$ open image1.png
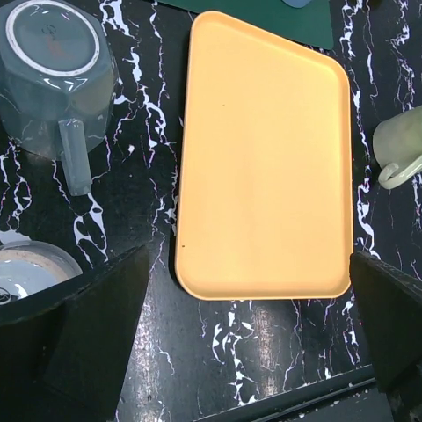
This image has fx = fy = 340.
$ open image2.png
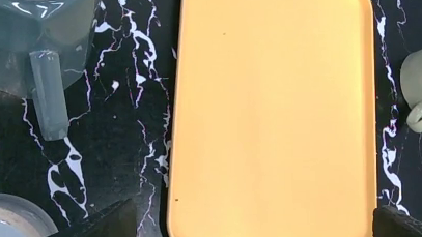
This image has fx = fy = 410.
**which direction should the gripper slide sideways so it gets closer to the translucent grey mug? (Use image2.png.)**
left

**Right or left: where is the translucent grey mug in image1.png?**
left

